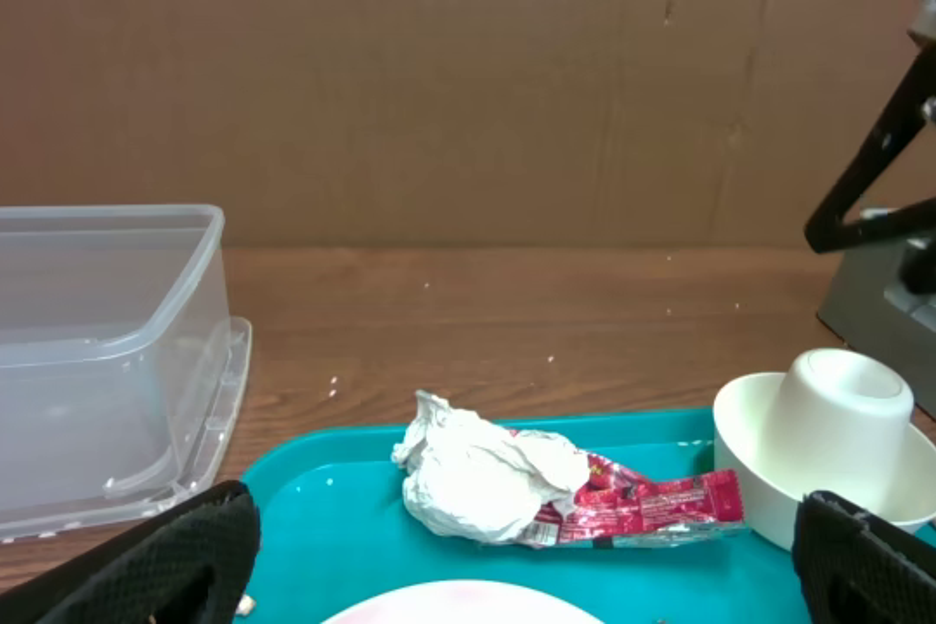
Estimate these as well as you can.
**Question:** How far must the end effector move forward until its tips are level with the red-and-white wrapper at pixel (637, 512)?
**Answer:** Something like 5.4 inches.

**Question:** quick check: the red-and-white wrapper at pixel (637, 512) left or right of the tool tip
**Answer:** Should be right.

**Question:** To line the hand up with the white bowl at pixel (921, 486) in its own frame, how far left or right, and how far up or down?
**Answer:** To line the gripper up with the white bowl at pixel (921, 486) in its own frame, it should move 8.0 inches right and 5.3 inches down.

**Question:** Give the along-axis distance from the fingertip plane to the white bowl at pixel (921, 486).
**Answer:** Looks like 5.9 inches.

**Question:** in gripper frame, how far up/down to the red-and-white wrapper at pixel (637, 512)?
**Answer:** For the arm to point straight at the red-and-white wrapper at pixel (637, 512), its up/down shift in gripper coordinates is 5.5 inches down.

